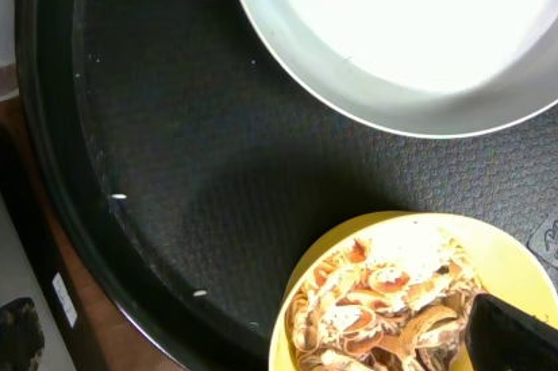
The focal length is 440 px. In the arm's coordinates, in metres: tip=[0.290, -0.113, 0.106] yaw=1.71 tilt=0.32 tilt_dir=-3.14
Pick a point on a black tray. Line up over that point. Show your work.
Black tray: at (173, 122)
Where the gripper would land: (244, 203)
Error right in the image ≈ -0.032 m
Error up in the image ≈ 0.038 m
Image right, in the arm's axes = (cos(yaw), sin(yaw)) = (cos(1.71), sin(1.71)) = (-0.139, 0.990)
Image up, in the arm's axes = (-sin(yaw), cos(yaw)) = (-0.990, -0.139)
Move = error right × image right + error up × image up = -0.032 × (-0.139, 0.990) + 0.038 × (-0.990, -0.139) = (-0.033, -0.037) m
Target = tip + move = (0.290, -0.113) + (-0.033, -0.037) = (0.257, -0.150) m
Length of the move = √((-0.033)² + (-0.037)²) = 0.050 m
Lined up to begin with (within 0.02 m)? 0.050 ≥ 0.02, so no
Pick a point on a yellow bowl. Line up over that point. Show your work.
Yellow bowl: at (510, 271)
Where the gripper would land: (244, 203)
Error right in the image ≈ 0.113 m
Error up in the image ≈ -0.024 m
Image right, in the arm's axes = (cos(yaw), sin(yaw)) = (cos(1.71), sin(1.71)) = (-0.139, 0.990)
Image up, in the arm's axes = (-sin(yaw), cos(yaw)) = (-0.990, -0.139)
Move = error right × image right + error up × image up = 0.113 × (-0.139, 0.990) + (-0.024) × (-0.990, -0.139) = (0.008, 0.115) m
Target = tip + move = (0.290, -0.113) + (0.008, 0.115) = (0.298, 0.002) m
Length of the move = √(0.008² + 0.115²) = 0.115 m
Lined up to begin with (within 0.02 m)? 0.115 ≥ 0.02, so no
